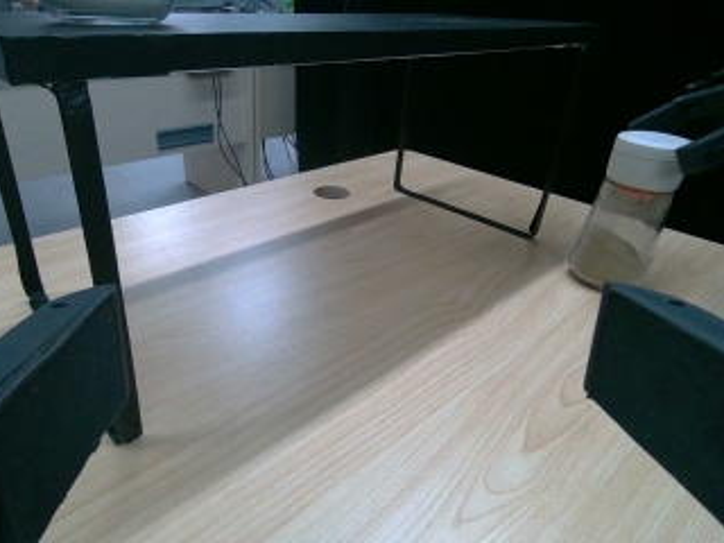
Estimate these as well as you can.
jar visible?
yes
